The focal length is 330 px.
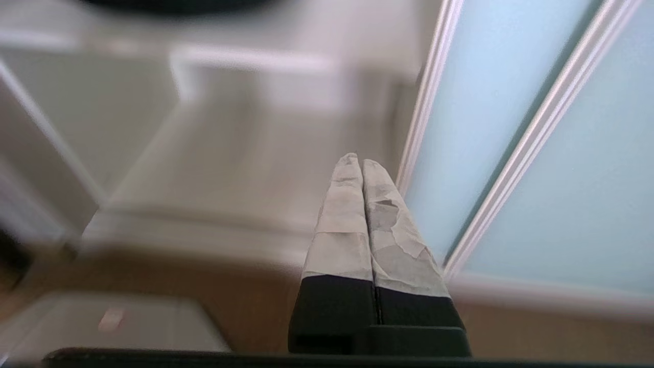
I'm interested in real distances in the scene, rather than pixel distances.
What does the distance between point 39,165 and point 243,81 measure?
1.983 ft

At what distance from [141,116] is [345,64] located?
29.64 inches

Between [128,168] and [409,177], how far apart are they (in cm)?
80.2

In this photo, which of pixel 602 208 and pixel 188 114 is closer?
pixel 602 208

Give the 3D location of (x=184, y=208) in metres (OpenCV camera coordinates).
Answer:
(-0.385, 0.063, 0.888)

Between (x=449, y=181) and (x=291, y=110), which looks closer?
(x=449, y=181)

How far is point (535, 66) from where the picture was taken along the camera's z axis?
1.324 feet

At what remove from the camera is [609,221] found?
0.549 meters

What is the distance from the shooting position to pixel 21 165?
0.662 metres

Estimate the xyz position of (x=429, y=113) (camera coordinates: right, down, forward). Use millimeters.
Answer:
(147, -103, 478)

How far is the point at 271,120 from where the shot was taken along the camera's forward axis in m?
1.115

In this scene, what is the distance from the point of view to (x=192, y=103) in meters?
1.156

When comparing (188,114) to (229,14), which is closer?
(229,14)

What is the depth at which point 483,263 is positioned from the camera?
70.8 cm

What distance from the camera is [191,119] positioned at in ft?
3.616

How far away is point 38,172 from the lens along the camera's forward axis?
699 mm

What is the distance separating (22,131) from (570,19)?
0.927 meters

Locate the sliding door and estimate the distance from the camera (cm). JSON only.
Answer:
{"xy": [485, 117], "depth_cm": 46.8}
